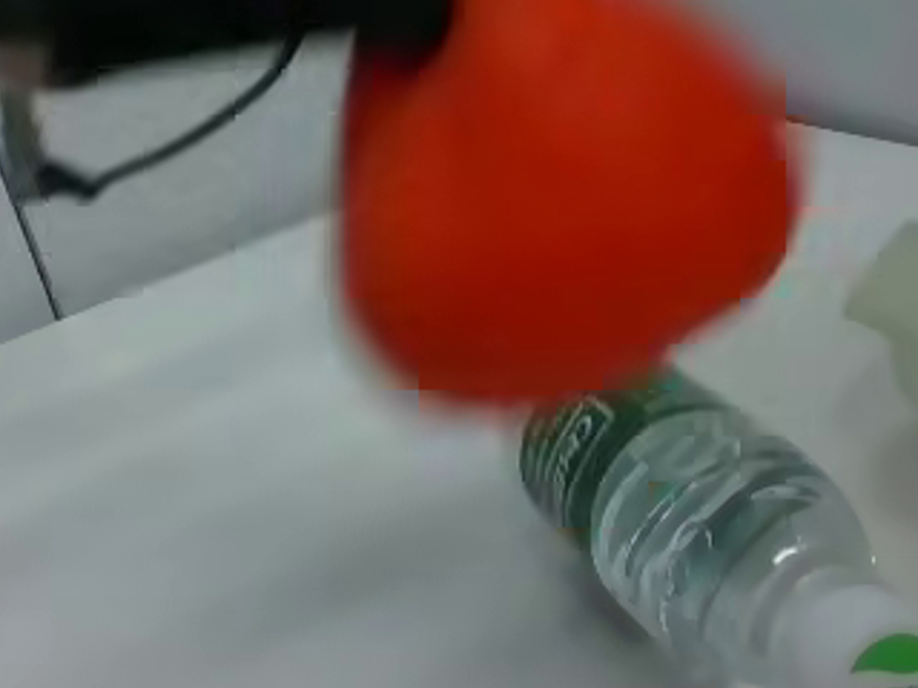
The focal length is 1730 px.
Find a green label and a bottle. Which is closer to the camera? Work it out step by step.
Green label: pixel (575, 440), depth ≈ 47.1 cm
Bottle: pixel (715, 531), depth ≈ 41.4 cm
Depths: 41.4 < 47.1
Answer: bottle
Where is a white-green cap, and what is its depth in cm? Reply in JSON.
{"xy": [862, 660], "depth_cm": 36.9}
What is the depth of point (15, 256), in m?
0.89
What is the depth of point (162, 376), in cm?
76.6
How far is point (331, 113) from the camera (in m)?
0.94
